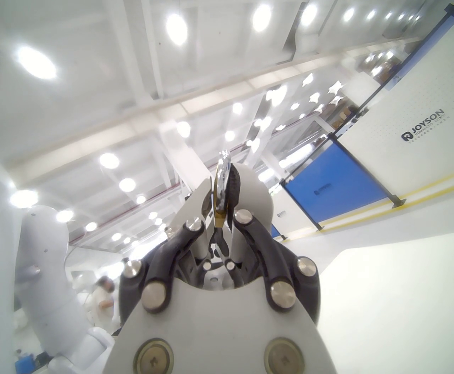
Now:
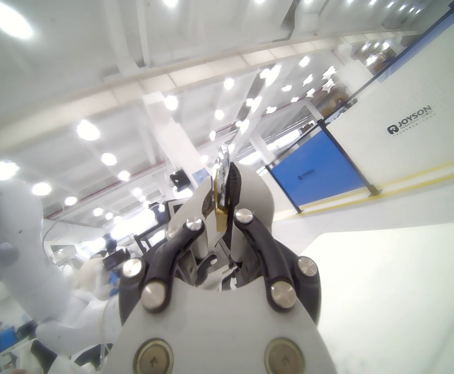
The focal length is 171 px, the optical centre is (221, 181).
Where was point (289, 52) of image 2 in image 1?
[293, 72]
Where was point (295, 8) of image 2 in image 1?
[294, 32]
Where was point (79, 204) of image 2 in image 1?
[98, 230]
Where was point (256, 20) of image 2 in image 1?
[259, 47]
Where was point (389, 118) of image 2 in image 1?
[401, 125]
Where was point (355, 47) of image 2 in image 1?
[359, 60]
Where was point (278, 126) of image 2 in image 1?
[289, 142]
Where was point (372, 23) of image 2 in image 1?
[373, 35]
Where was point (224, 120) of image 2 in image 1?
[235, 141]
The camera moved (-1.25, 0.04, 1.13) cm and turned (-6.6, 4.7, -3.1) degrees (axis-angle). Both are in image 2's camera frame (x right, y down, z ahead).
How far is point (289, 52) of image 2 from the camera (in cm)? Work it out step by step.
Same point in image 1: (293, 72)
Lens distortion: too large to triangulate
Estimated depth ~ 334.5 cm
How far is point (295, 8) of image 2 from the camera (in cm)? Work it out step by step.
Same point in image 1: (294, 32)
Lens distortion: too large to triangulate
Estimated depth ~ 313.6 cm
